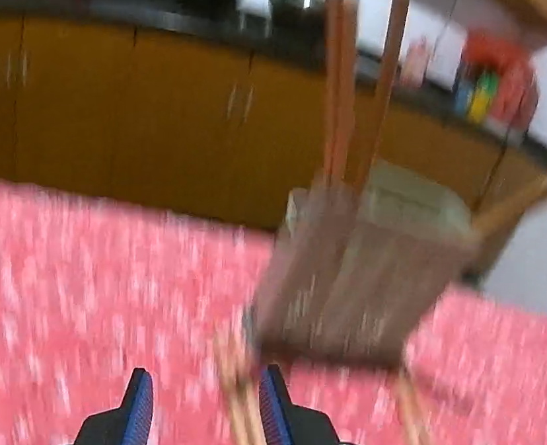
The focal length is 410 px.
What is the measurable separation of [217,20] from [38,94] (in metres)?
0.675

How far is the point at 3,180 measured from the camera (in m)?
1.283

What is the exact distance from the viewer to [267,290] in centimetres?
29.3

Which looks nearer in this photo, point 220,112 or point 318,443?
point 318,443

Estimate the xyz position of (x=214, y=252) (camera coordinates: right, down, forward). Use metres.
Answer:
(-0.057, 0.029, 0.393)

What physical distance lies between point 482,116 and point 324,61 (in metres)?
1.055

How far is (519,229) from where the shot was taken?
73.89 inches

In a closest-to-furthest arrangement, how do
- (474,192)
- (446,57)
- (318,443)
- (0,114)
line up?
1. (318,443)
2. (0,114)
3. (474,192)
4. (446,57)

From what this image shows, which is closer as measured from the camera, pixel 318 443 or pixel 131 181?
pixel 318 443

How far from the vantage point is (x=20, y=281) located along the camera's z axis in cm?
27.1

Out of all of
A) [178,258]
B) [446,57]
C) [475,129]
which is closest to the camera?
[178,258]

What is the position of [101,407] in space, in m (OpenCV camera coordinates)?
(-0.103, 0.112, 0.213)

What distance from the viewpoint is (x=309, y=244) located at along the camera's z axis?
246 millimetres

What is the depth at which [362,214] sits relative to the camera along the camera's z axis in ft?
0.770

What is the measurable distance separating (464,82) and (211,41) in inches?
54.45

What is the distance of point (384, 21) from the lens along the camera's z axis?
5.886ft

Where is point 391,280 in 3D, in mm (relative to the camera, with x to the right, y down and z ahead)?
(82, 37, 271)

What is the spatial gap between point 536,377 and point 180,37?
49.16 inches

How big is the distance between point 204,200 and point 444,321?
1184 millimetres

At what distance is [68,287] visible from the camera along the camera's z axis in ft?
0.942

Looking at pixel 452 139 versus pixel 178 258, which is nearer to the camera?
pixel 178 258

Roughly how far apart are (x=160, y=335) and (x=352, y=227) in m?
0.158

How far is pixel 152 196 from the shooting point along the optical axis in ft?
4.812
